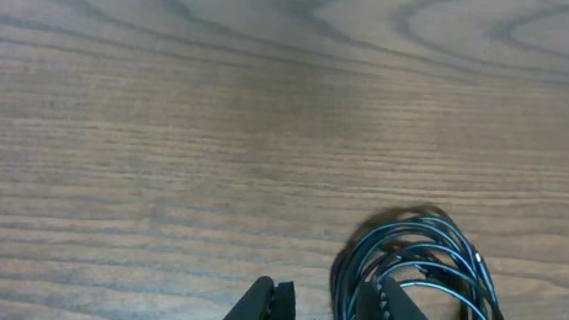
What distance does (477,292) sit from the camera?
0.294m

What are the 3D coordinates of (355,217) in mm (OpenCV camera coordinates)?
(57, 46, 315)

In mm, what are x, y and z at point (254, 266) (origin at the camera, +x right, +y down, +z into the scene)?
(-21, 78, 298)

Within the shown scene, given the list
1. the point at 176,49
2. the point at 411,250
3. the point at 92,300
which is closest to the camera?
the point at 92,300

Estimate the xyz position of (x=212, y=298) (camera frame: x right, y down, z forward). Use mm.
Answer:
(-50, 98, 291)

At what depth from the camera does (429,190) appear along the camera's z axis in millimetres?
327

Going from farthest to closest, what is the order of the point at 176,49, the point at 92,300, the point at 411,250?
the point at 176,49 → the point at 411,250 → the point at 92,300

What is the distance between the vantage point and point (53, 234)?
0.946 feet

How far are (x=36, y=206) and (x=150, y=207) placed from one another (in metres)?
0.074

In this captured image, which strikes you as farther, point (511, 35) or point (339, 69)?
point (511, 35)

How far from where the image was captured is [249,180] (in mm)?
312

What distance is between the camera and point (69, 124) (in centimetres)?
30.6

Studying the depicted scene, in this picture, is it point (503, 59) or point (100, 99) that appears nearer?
point (100, 99)

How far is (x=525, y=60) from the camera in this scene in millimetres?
368

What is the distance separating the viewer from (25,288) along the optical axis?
27.9cm

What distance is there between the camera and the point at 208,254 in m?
0.297

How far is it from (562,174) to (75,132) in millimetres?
412

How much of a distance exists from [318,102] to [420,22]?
130 millimetres

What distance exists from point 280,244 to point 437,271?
0.415 feet

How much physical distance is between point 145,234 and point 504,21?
0.377 metres

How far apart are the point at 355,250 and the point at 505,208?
0.480 ft

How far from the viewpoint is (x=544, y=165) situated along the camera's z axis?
34.6 centimetres
